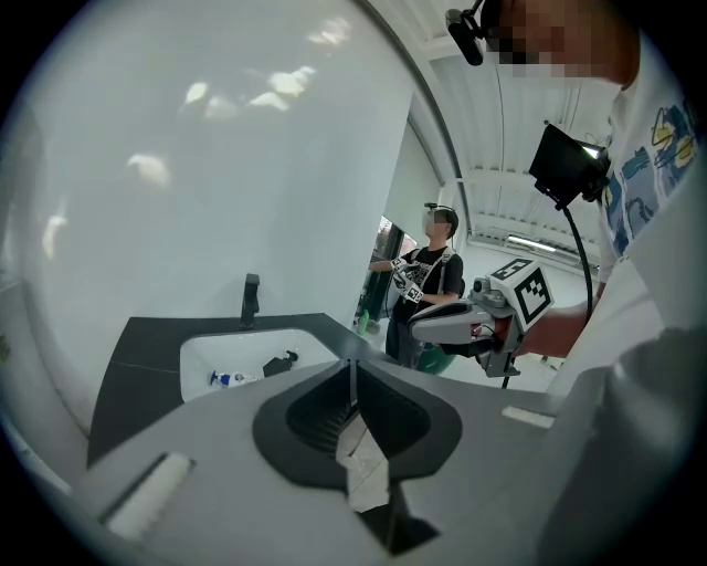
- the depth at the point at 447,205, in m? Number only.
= 2.335
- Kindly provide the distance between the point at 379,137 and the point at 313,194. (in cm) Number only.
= 59.2
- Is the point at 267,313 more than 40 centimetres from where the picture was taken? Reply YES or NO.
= YES
